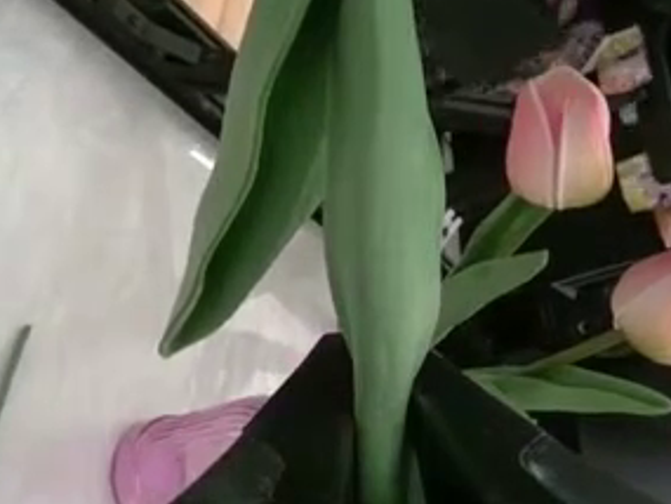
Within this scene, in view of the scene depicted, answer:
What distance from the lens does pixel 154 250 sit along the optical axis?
1.571 ft

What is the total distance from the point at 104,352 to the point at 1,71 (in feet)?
0.554

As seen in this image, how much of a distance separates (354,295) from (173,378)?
394 mm

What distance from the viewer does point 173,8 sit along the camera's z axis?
1.750 ft

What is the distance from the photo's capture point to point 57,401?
390 mm

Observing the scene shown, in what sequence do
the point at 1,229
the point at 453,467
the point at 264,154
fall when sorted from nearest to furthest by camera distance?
1. the point at 453,467
2. the point at 264,154
3. the point at 1,229

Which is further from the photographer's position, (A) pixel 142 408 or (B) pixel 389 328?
(A) pixel 142 408

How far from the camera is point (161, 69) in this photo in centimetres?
51.2

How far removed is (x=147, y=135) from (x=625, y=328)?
0.363 m

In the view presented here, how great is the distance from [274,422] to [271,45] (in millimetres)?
46

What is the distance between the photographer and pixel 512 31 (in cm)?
15.7

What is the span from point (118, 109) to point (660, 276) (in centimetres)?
37.0

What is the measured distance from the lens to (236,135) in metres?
0.101

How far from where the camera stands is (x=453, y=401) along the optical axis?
0.083 m

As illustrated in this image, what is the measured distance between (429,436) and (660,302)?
0.535 ft

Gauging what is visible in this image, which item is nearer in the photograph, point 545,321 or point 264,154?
point 264,154

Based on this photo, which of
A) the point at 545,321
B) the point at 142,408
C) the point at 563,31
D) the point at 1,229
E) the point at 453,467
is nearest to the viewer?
the point at 453,467

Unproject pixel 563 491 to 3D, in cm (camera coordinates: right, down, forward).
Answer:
(1.9, 2.0, 6.4)

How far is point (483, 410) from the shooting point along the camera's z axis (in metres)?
0.081

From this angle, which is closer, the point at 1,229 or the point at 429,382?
the point at 429,382

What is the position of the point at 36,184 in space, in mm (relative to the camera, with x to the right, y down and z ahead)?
(-168, -38, 419)

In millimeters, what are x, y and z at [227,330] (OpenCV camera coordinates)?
(-74, 53, 513)

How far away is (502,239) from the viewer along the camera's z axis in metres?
0.289
